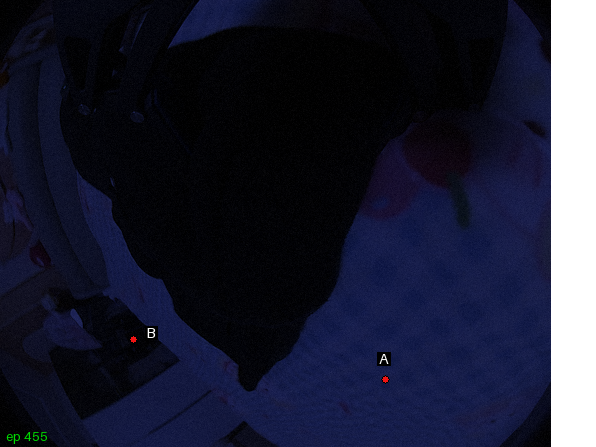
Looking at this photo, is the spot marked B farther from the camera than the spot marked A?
yep
